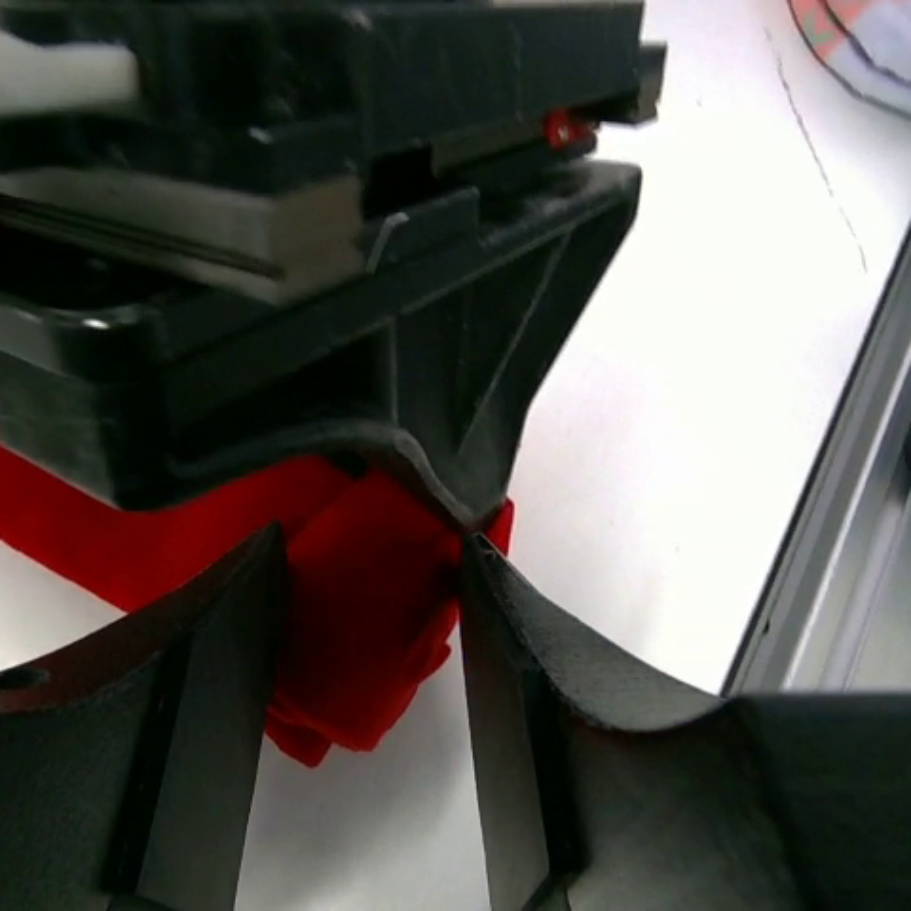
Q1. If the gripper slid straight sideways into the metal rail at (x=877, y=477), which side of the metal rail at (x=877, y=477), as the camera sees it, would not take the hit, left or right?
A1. right

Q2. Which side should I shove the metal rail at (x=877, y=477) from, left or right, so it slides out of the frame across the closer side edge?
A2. left

